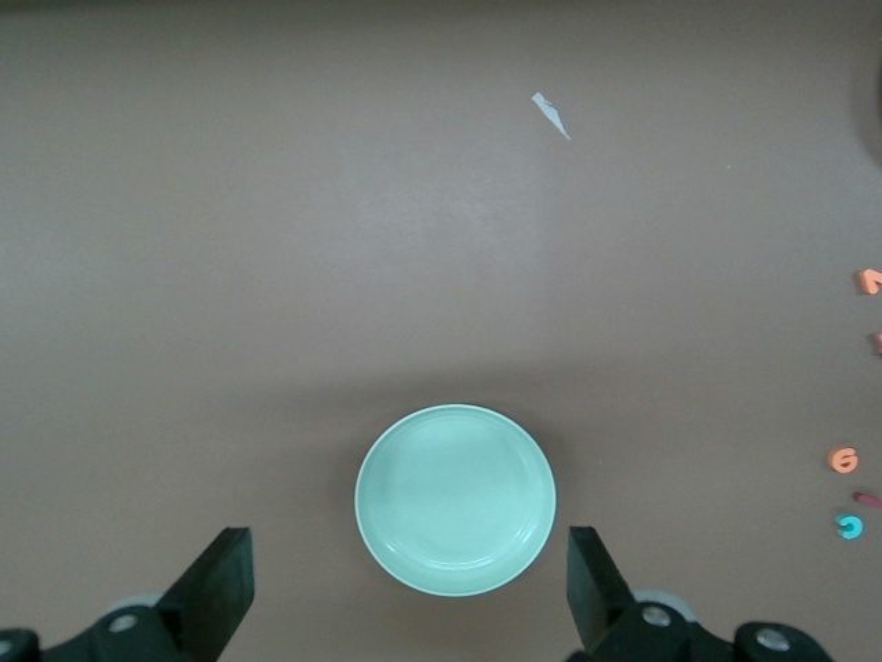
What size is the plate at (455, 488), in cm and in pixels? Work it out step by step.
Actual span: about 19.5 cm
Edges: (385, 569), (524, 431)
Apparent span = sqrt((524 - 385)^2 + (569 - 431)^2) = 196 px
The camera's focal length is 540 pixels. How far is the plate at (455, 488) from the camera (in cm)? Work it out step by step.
Depth = focal length * actual span / apparent span = 540 * 19.5 / 196 = 53.7 cm
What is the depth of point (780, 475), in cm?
55.1
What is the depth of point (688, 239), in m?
0.524
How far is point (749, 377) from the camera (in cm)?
54.0
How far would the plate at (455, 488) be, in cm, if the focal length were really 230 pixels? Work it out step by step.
Depth = focal length * actual span / apparent span = 230 * 19.5 / 196 = 22.9 cm
